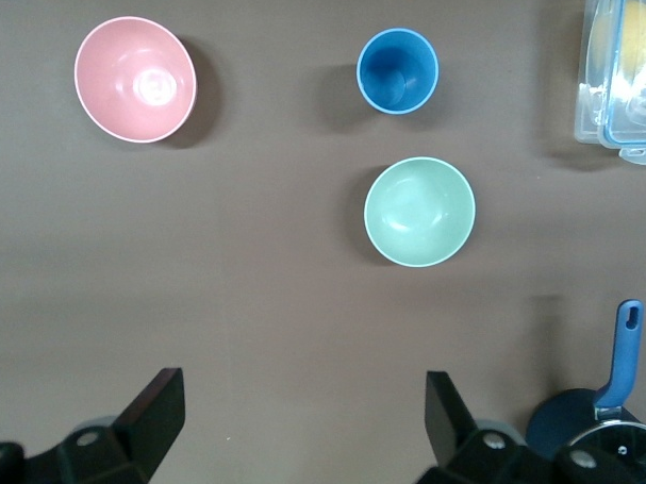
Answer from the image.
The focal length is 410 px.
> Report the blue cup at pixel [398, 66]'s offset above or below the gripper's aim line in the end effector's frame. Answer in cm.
21.8 cm up
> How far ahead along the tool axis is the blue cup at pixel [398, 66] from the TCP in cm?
35.8 cm
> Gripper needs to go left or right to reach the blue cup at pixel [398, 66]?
right
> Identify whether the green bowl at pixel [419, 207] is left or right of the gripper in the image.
right
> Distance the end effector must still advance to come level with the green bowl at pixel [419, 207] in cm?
39.1 cm
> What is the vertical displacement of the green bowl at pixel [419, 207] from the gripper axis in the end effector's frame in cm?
4.5 cm up
